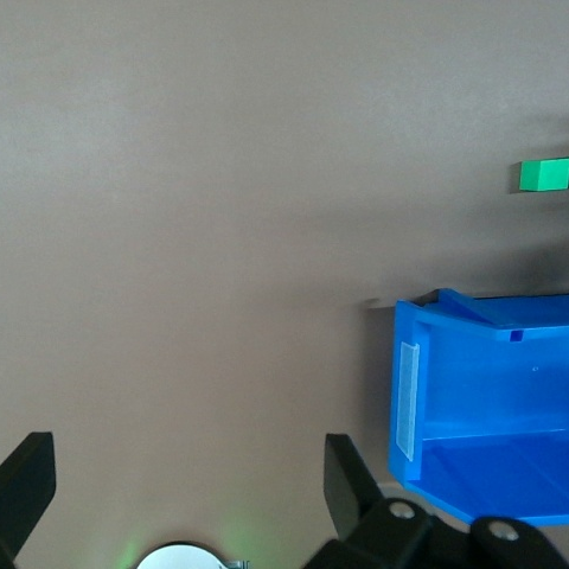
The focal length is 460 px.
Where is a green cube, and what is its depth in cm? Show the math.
Position in the image: (545, 176)
Edge pixels: (544, 161), (546, 190)
Size in pixels = √((546 − 544)² + (190 − 161)²) = 29 px
True size ≈ 3.4 cm
Distance from the camera = focal length × true size / size in pixels = 460 × 3.4 / 29 = 53.9 cm
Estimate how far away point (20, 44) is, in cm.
52.1
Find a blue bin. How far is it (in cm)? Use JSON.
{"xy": [483, 397], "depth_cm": 63.2}
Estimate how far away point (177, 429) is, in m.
0.641
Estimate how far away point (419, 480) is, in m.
0.584
